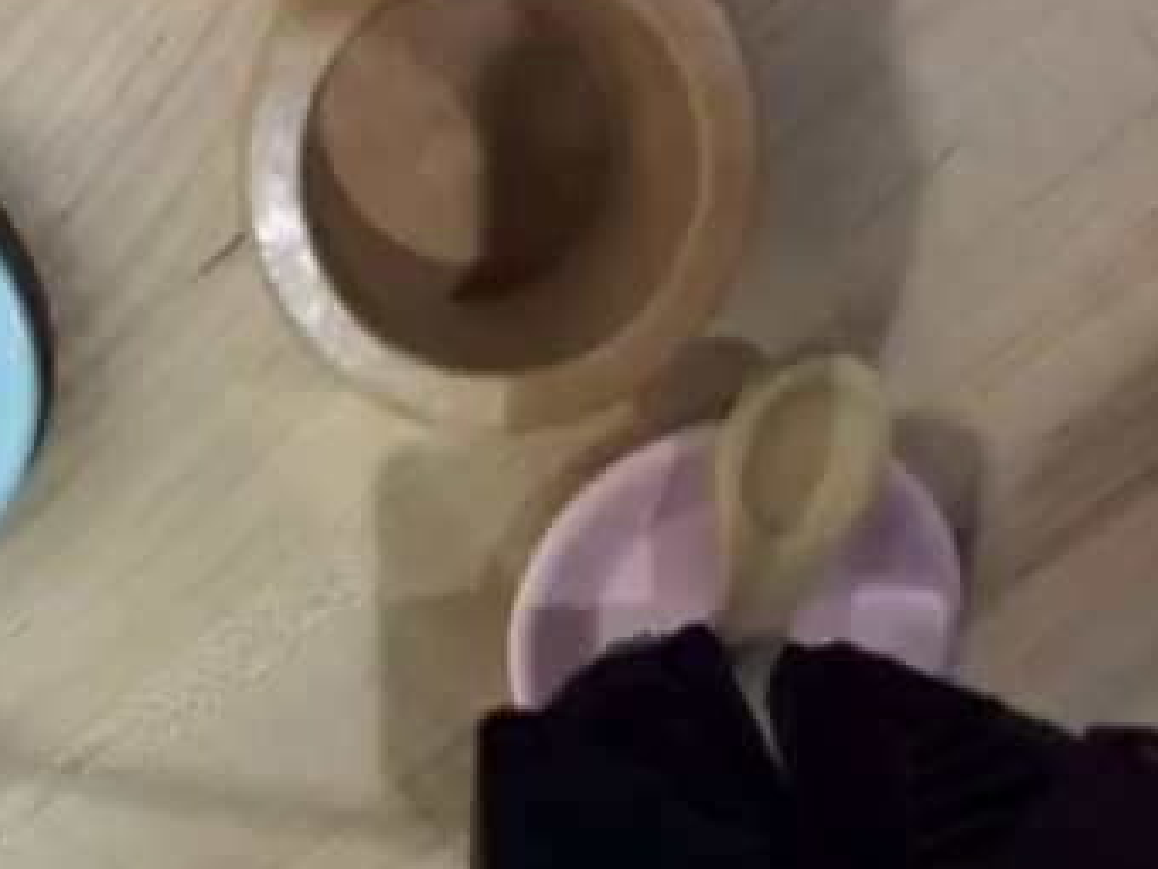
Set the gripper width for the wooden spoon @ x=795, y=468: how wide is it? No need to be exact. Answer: I'd put it at 3 centimeters.
